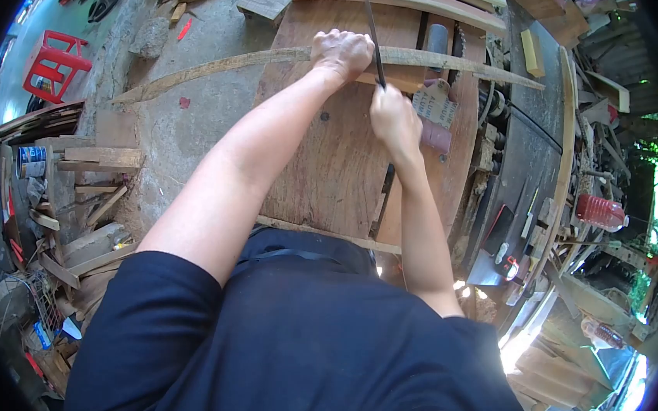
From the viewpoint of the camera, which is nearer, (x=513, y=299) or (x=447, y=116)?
(x=447, y=116)

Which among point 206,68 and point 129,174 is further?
point 129,174

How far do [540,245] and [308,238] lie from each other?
75.1 cm

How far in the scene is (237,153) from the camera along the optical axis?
186mm

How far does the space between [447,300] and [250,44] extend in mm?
1468

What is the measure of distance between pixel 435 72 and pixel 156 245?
1.779ft

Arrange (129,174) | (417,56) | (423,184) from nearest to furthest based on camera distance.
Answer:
(423,184) → (417,56) → (129,174)

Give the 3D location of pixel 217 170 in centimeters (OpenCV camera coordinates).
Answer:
(-8.7, -2.7, 16.9)

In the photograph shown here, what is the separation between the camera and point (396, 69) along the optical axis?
35.9 cm

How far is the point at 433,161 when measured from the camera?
17.88 inches

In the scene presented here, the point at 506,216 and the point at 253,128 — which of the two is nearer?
the point at 253,128

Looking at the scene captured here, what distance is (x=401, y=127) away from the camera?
299 mm

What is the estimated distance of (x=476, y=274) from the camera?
1.957 ft

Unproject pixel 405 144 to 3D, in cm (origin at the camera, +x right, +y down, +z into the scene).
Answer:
(10.2, -8.0, 29.6)

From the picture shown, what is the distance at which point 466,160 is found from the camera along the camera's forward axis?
1.491 feet

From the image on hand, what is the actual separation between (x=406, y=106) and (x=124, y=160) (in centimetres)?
152.9

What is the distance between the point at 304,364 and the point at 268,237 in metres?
0.295

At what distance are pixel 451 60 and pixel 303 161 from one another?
35.0 centimetres

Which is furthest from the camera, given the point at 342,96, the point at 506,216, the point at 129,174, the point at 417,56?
the point at 129,174

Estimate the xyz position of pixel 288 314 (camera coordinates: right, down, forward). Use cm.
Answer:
(-2.9, 7.6, 15.3)

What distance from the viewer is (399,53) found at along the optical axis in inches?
13.32

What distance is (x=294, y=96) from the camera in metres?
0.249

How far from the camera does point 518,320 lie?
0.907 metres
